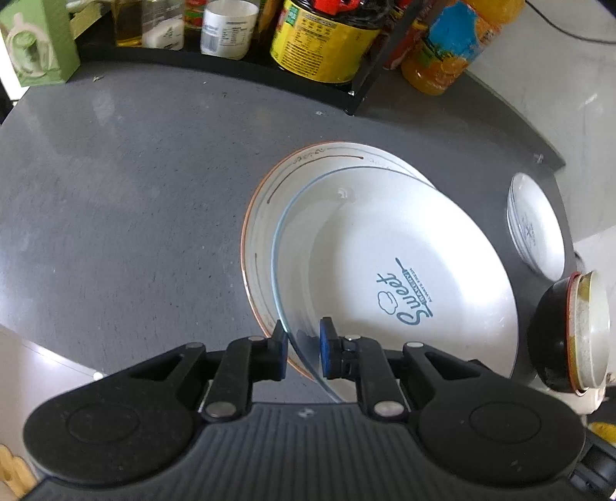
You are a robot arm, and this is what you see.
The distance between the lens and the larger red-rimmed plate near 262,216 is 0.178 m.
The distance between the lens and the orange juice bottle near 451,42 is 0.269 m.
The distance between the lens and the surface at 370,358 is 0.086 m.
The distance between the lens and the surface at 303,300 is 0.172 m.
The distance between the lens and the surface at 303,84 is 0.266 m.
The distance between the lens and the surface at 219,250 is 0.210 m.
